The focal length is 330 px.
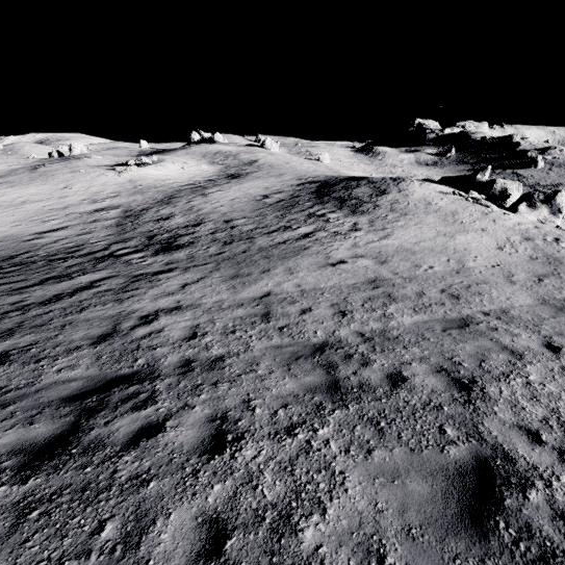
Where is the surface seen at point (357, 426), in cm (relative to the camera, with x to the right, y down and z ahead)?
(105, 202, 455)

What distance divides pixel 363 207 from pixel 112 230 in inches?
676

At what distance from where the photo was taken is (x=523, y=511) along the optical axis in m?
3.12

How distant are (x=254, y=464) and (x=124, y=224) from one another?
23.8 metres

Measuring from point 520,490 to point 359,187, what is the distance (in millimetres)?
28995

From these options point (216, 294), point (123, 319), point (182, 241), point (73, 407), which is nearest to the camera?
point (73, 407)

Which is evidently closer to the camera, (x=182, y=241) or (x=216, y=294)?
(x=216, y=294)

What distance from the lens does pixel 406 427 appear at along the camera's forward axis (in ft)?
14.7

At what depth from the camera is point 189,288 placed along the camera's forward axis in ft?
38.7

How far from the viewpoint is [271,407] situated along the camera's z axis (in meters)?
5.06

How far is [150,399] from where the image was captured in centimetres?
542

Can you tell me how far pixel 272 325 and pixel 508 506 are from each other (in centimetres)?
618

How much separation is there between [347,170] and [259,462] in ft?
204

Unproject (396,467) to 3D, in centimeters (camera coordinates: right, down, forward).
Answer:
(134, 217, 375)

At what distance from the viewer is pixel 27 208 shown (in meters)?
28.3

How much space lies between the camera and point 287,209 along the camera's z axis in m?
25.4

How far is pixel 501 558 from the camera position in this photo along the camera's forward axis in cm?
269

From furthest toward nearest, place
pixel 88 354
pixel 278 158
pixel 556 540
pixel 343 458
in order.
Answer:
1. pixel 278 158
2. pixel 88 354
3. pixel 343 458
4. pixel 556 540

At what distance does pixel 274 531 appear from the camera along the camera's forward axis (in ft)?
9.76

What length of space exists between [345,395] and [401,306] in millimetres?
5345

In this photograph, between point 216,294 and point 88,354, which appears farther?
point 216,294

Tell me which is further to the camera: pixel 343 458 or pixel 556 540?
pixel 343 458

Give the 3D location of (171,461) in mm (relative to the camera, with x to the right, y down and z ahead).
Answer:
(-1339, 2158, 3912)
